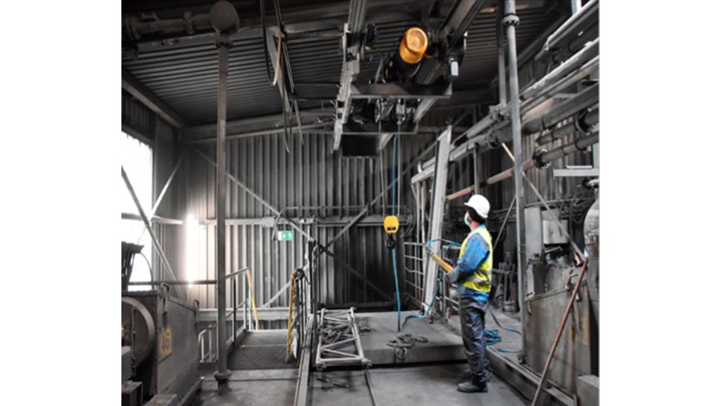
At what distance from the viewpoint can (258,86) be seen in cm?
977

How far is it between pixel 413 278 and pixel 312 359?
259 inches

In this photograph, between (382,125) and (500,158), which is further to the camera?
(500,158)

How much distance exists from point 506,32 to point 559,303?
364 centimetres

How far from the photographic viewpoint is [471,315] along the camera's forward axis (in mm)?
4879

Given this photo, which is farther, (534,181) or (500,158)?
(500,158)

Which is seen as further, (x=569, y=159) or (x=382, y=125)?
(x=569, y=159)

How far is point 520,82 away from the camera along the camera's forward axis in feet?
35.3

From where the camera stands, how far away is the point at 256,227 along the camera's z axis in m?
12.6

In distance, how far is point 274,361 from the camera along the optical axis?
5953 mm

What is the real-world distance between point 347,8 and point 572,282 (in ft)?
17.6

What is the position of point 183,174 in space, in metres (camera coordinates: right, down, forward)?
(-5.67, -0.90, 12.39)

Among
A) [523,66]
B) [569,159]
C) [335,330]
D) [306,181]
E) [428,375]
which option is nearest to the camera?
[428,375]

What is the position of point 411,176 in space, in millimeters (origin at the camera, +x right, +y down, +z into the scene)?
(1751, -894, 13281)

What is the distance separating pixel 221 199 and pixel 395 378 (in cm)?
341

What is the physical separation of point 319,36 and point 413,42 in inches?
128

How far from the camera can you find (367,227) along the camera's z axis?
12.9 meters

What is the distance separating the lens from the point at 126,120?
9070 mm

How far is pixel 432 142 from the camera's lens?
1300cm

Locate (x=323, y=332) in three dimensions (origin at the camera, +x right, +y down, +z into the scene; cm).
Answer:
(-65, 226, 677)

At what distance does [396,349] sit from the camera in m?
5.81

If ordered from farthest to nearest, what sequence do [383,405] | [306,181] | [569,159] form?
[306,181] → [569,159] → [383,405]

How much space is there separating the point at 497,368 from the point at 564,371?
1.58 meters
